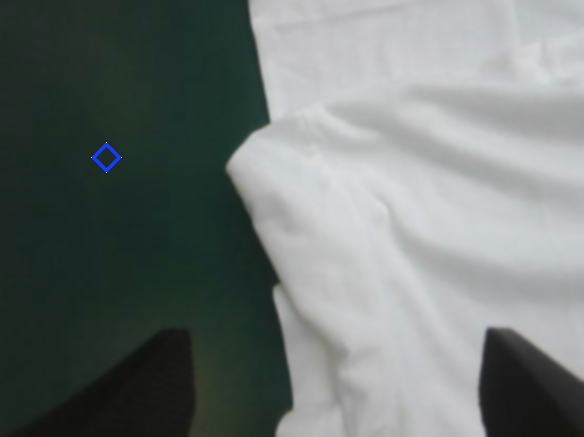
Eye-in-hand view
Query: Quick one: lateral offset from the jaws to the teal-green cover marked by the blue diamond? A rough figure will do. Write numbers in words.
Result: fifteen centimetres left
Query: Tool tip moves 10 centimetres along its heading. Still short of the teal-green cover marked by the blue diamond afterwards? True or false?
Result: true
